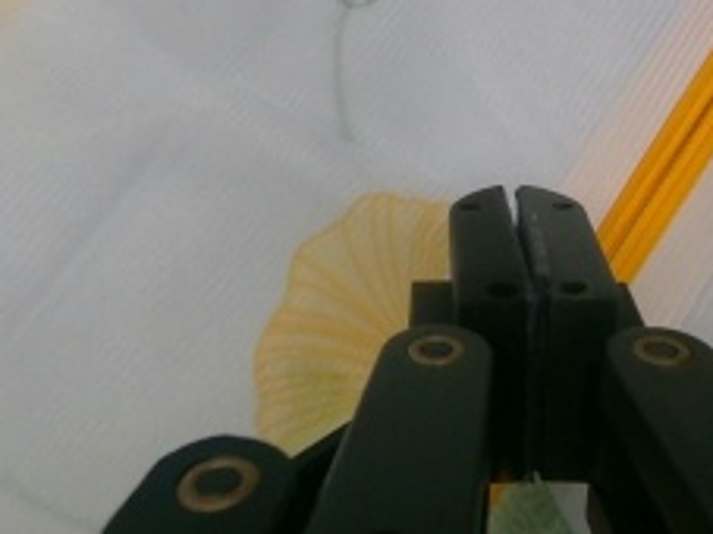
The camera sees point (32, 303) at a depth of 11.9cm.
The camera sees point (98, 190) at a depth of 12.3cm.
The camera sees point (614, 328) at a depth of 6.7cm.
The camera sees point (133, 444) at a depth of 11.1cm.
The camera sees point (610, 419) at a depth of 6.1cm.
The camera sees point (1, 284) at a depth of 12.1cm.
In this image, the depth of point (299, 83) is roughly 12.4cm.
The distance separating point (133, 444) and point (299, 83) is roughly 6.6cm.
